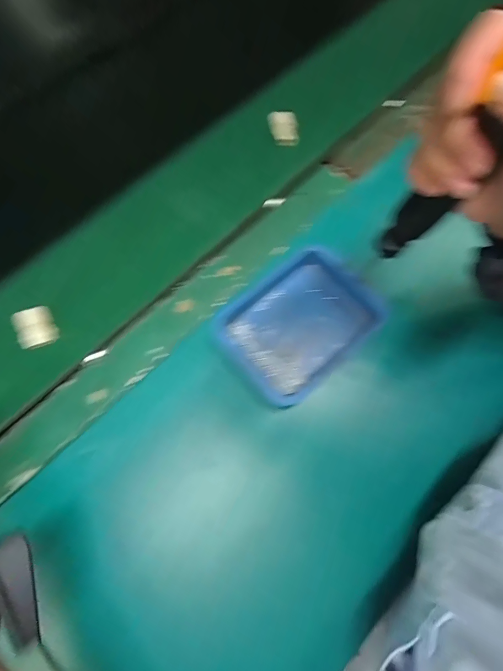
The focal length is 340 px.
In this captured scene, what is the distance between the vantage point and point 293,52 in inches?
49.79

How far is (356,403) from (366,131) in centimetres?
36.4

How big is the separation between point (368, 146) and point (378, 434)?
14.53 inches

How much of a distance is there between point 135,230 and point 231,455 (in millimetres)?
307

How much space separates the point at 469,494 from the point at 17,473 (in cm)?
38.5

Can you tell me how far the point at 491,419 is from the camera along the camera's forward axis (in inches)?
13.28

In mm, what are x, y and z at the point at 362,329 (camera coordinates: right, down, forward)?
(117, -7, 356)

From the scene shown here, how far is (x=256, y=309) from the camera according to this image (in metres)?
0.370

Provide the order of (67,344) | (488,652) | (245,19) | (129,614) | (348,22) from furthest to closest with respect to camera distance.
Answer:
1. (245,19)
2. (348,22)
3. (67,344)
4. (129,614)
5. (488,652)

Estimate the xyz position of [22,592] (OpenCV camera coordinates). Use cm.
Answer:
(-16.0, 18.0, 23.5)

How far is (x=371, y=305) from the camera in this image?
14.21 inches

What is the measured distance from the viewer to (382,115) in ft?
1.506

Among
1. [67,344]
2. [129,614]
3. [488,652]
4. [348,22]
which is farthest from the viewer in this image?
[348,22]

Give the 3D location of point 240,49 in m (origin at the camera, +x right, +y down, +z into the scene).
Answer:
(-0.045, -1.145, 1.347)

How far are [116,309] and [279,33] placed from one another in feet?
4.294

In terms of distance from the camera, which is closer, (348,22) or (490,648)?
(490,648)

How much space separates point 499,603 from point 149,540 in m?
0.285

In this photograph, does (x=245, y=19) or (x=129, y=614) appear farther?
(x=245, y=19)

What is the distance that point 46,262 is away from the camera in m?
0.437

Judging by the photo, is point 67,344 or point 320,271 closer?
point 320,271

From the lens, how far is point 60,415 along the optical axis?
1.085 ft

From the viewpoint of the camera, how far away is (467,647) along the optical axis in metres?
0.177

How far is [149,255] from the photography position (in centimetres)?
45.6
